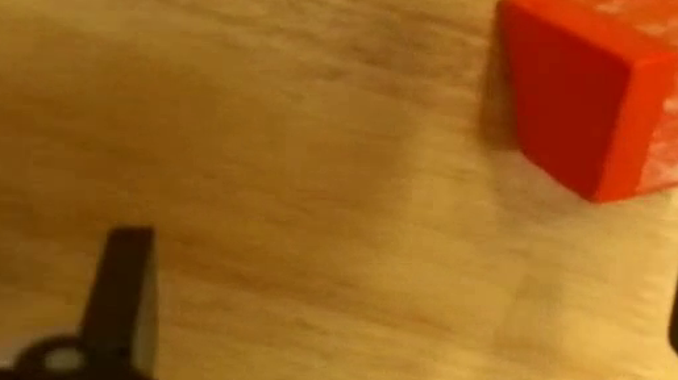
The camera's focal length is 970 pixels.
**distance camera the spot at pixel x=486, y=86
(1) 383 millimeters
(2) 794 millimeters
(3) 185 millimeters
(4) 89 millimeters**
3

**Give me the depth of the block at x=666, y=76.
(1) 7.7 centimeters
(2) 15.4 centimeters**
2

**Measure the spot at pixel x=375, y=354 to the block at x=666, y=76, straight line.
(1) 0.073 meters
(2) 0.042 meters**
1

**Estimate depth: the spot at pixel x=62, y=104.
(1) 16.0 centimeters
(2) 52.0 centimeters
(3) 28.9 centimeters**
1

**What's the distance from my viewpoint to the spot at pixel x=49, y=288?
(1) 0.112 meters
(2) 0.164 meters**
2

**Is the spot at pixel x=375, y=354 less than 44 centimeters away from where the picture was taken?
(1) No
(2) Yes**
2

